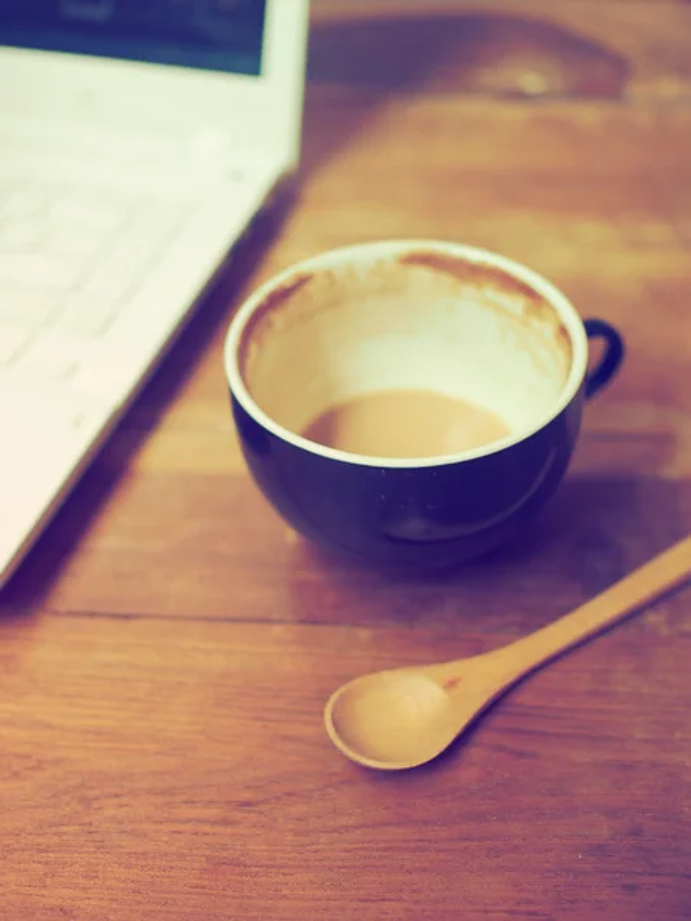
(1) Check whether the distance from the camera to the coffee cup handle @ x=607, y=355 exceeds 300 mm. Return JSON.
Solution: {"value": true}
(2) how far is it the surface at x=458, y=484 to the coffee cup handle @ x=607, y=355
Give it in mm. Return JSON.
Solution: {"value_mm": 74}
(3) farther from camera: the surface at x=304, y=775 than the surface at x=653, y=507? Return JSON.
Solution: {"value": false}
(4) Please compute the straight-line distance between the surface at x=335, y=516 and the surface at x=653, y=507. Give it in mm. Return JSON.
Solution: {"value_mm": 106}
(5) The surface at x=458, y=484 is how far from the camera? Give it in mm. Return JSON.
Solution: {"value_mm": 308}
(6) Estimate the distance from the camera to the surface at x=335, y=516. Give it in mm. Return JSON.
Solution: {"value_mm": 321}
